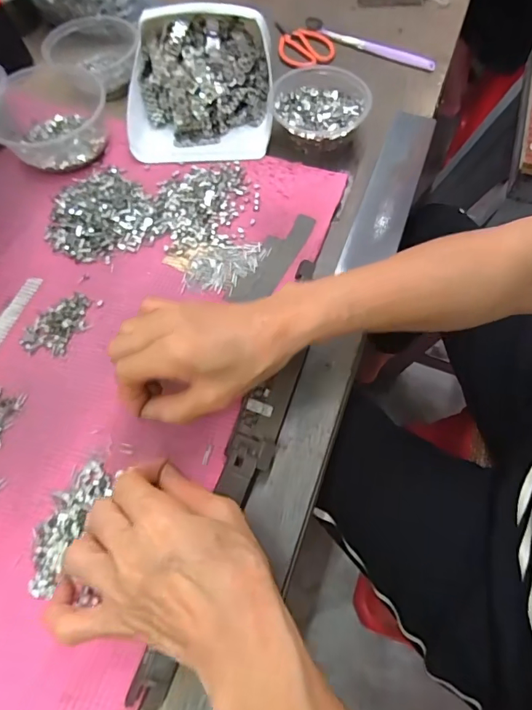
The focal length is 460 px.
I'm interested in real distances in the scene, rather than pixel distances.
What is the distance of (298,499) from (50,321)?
24.7 cm

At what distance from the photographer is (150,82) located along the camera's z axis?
1.516 feet

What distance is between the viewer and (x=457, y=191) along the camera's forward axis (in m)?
0.88

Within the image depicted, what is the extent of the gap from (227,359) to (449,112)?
4.090ft

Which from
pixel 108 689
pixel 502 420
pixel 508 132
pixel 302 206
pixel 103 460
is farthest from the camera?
pixel 508 132

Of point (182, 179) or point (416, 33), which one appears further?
point (416, 33)

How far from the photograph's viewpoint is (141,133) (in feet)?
1.53

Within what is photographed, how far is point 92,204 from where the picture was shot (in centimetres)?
42.8

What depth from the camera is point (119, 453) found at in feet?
1.19

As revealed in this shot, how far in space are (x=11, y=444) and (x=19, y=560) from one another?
7.7cm

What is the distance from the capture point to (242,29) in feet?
1.55

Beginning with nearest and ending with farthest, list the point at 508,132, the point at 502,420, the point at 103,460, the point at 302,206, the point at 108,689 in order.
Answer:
the point at 108,689 → the point at 103,460 → the point at 302,206 → the point at 502,420 → the point at 508,132

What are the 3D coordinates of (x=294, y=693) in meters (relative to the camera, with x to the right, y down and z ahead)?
(0.016, 0.155, 0.246)

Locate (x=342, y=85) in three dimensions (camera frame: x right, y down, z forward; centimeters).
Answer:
(8.3, -29.2, 44.4)

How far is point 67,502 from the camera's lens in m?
0.35

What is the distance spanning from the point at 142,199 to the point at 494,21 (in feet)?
3.60

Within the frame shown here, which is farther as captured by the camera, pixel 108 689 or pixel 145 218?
pixel 145 218

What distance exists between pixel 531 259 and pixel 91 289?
0.36 m

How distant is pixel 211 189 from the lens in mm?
436

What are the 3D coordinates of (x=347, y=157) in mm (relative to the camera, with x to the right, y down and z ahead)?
(88, -215, 455)

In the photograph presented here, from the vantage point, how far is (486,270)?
1.005ft

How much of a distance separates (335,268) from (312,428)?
0.480 ft

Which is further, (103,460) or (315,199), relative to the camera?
(315,199)
